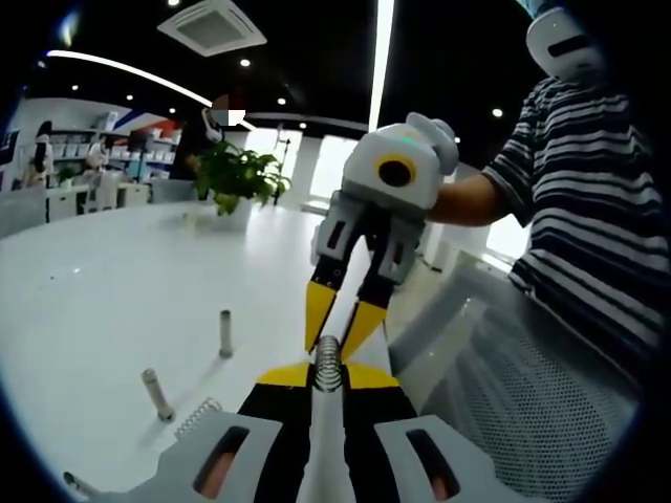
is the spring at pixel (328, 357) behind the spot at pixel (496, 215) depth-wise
No
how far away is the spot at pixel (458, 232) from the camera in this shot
3.871 metres
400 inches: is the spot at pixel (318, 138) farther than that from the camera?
No
